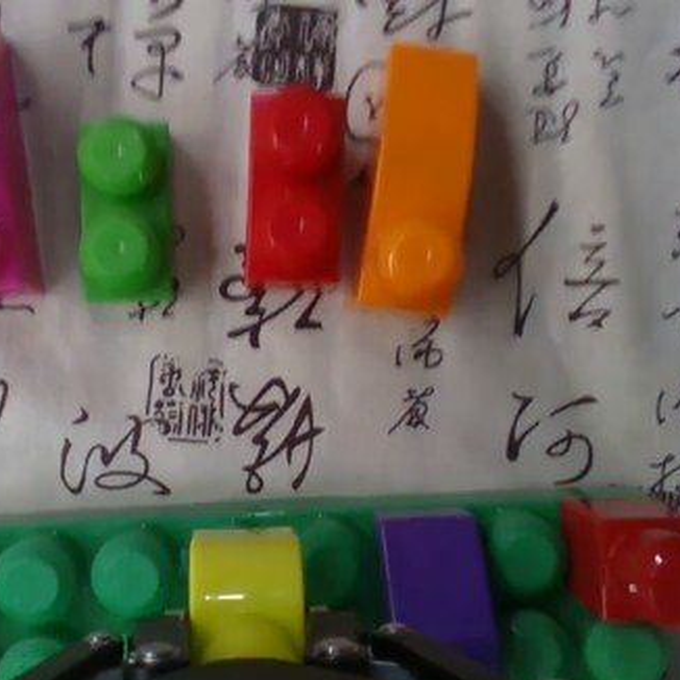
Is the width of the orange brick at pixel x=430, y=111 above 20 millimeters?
Yes.
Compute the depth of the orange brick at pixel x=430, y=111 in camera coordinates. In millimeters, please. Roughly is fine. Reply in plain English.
It's about 311 millimeters away.
